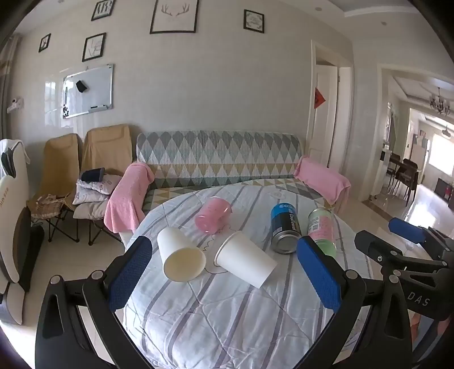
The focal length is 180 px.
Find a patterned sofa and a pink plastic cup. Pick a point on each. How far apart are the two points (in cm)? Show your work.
Patterned sofa: at (218, 158), depth ≈ 145.7 cm
Pink plastic cup: at (213, 215), depth ≈ 36.2 cm
Difference in the image plane ≈ 29.7 cm
Depth difference = 145.7 − 36.2 = 109.5 cm
Total distance = √(difference in the image plane² + depth difference²) = √(29.7² + 109.5²) = 113.5 cm
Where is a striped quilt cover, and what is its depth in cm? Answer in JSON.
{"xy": [227, 312], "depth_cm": 20.7}
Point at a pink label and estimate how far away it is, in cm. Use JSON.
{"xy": [322, 227], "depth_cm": 30.4}
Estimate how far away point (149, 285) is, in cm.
24.0
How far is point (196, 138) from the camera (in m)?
1.421
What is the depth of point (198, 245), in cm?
34.2
